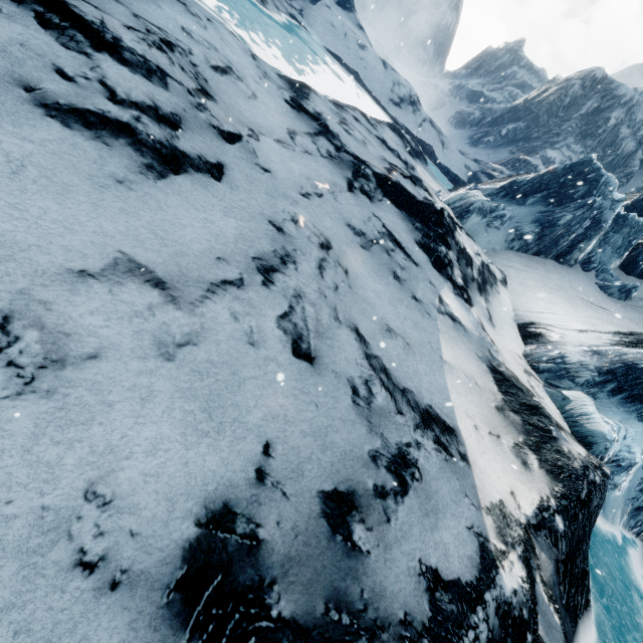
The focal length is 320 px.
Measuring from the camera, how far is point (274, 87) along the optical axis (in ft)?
37.2

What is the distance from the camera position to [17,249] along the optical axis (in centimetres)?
322

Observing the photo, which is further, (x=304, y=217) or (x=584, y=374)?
(x=584, y=374)

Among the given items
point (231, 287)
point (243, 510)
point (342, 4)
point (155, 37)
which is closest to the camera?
point (243, 510)

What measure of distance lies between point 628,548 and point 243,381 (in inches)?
518

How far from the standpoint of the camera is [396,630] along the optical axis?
2.97 m

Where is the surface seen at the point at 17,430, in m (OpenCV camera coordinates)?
(-2.34, 0.84, 2.47)

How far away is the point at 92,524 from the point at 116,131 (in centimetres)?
526

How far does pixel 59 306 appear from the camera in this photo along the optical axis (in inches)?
122

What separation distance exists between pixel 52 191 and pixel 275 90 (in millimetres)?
9975

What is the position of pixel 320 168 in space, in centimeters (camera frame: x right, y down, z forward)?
(-2, -461, 967)

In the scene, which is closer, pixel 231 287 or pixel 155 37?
pixel 231 287

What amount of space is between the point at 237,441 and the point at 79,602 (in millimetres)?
1588

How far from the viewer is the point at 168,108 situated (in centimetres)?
591

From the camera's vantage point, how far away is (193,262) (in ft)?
15.1

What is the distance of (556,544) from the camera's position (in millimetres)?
5715

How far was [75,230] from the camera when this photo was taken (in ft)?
12.3

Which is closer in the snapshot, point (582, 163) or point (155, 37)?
point (155, 37)

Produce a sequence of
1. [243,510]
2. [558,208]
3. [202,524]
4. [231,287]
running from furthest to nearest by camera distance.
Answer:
[558,208] > [231,287] > [243,510] > [202,524]

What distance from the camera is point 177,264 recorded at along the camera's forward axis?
4379mm

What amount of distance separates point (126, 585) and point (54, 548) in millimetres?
586

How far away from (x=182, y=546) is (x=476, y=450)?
5.32 metres

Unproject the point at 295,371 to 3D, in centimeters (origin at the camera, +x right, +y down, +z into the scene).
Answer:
(-35, 69, 445)
